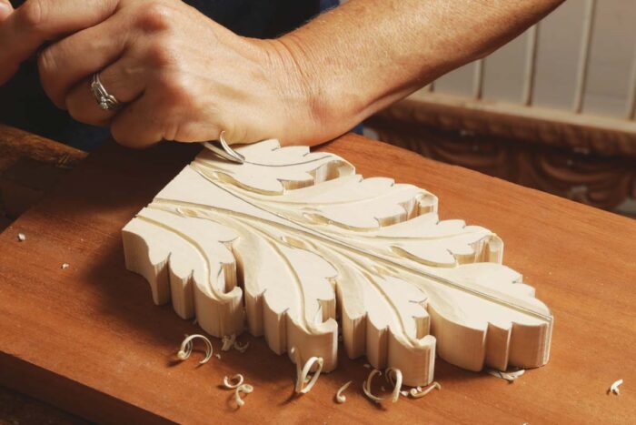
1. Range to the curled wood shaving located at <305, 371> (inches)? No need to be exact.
26 inches
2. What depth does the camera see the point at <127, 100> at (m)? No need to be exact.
0.76 metres
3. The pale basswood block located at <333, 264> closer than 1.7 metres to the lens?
yes
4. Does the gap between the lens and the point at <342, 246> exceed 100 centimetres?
no
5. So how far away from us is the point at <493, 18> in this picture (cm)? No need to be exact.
87 centimetres
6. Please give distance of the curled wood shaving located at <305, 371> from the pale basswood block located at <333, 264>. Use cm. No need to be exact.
7 centimetres
